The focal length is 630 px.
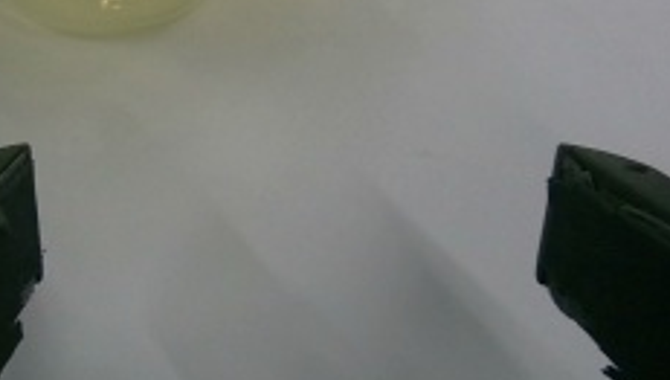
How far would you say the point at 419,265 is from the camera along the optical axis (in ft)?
0.443

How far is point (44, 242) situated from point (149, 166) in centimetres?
2.7

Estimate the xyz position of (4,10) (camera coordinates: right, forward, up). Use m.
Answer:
(-0.083, 0.146, 0.045)

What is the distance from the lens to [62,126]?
0.136 meters

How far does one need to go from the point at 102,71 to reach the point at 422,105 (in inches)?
2.96

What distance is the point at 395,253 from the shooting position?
135 millimetres

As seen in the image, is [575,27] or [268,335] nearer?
[268,335]

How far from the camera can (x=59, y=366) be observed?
11.9 cm

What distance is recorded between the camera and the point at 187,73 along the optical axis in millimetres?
144

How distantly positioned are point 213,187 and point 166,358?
37 mm

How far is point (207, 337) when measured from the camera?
0.409 feet

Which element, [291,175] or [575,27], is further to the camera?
[575,27]

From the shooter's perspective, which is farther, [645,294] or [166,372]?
[166,372]

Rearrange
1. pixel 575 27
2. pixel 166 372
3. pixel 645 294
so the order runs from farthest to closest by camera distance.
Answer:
pixel 575 27 → pixel 166 372 → pixel 645 294

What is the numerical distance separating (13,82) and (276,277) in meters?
0.078

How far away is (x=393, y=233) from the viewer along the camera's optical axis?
0.137m

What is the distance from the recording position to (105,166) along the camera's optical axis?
0.134 metres

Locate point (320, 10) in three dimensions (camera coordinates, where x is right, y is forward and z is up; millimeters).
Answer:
(-4, 155, 45)

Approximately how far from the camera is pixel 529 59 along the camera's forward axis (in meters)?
0.156

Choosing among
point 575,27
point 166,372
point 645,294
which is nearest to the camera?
point 645,294

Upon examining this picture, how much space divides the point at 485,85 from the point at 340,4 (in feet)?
0.130

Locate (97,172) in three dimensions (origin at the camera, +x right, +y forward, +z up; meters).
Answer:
(-0.053, 0.133, 0.004)

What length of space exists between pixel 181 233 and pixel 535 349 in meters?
0.074
